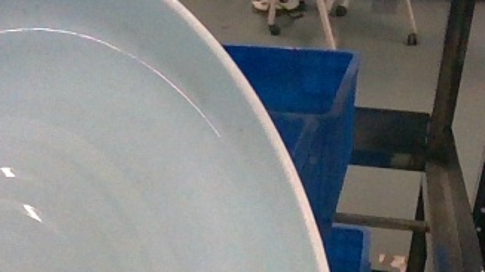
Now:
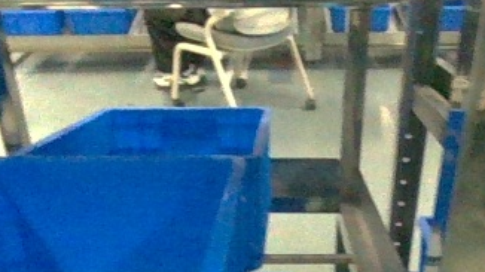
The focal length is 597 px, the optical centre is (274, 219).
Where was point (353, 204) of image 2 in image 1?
[440, 164]
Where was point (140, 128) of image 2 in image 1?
hidden
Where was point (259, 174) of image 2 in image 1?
[336, 133]
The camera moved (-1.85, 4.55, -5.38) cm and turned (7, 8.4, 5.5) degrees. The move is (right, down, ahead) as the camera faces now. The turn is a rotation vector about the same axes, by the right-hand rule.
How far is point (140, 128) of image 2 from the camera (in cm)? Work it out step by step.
In image 1: hidden, so can't triangulate
Estimated depth: about 117.3 cm
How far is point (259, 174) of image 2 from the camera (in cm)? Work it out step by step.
In image 1: (336, 133)
Lens distortion: small
Without the rotation = (336, 133) rotated by (-7, -8.4, -5.5) degrees = (243, 205)
Shift in y = 205 - 174 = 31 px
Pixels from centre = 205 - 219 = -14 px
Depth = (focal length * move down - pixels from centre * move ahead) / shift = (597 * 4.55 - (-14) * (-5.38)) / 31 = (2716.35 - 75.32) / 31 = 2641.03 / 31 = 85.2 cm
